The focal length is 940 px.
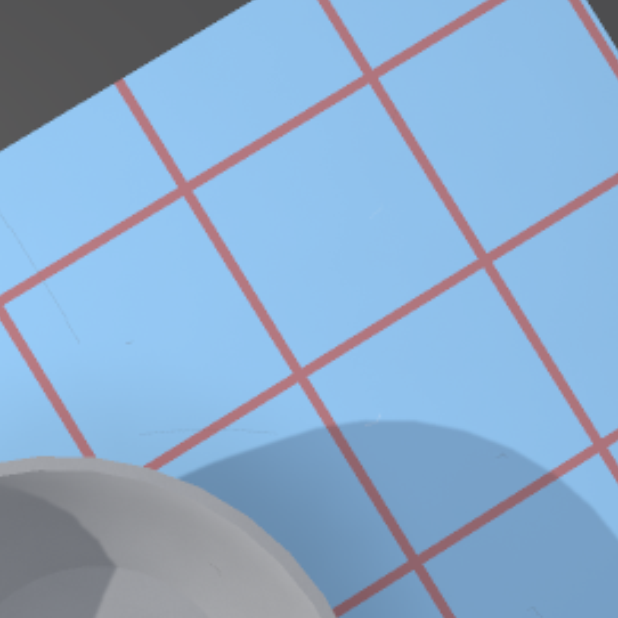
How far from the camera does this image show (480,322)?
9.64 inches

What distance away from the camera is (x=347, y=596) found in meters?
0.24

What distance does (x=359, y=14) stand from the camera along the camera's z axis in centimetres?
24.9

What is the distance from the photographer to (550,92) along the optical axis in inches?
9.73

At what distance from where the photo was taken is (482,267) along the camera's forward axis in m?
0.24

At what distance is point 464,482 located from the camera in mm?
243

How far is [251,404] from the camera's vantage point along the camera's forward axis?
24.5cm
